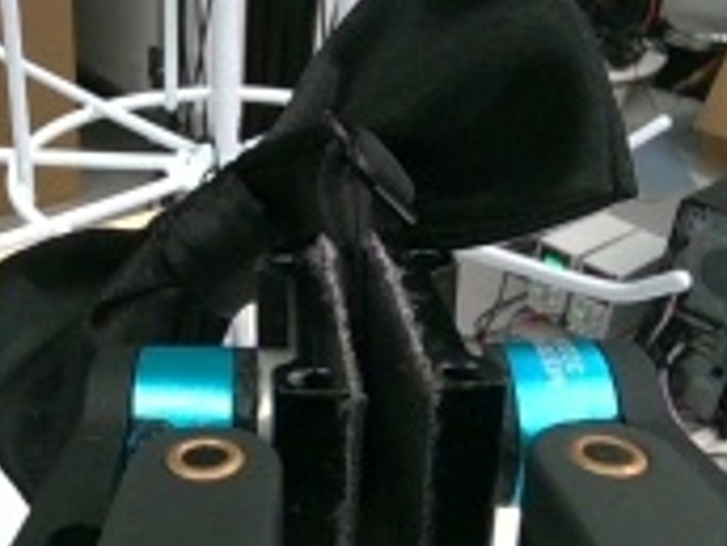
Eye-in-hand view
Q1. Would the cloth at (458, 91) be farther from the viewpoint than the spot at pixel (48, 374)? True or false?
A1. False

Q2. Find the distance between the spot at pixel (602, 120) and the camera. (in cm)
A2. Roughly 11.4 cm from the viewpoint.

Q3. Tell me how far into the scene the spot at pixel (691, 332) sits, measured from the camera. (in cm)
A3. Looks like 155.1 cm.

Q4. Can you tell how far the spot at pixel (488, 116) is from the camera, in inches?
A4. It's roughly 4.6 in from the lens.

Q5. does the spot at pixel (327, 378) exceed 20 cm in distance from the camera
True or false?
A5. False

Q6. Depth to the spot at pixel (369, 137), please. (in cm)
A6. 12.0 cm or so.

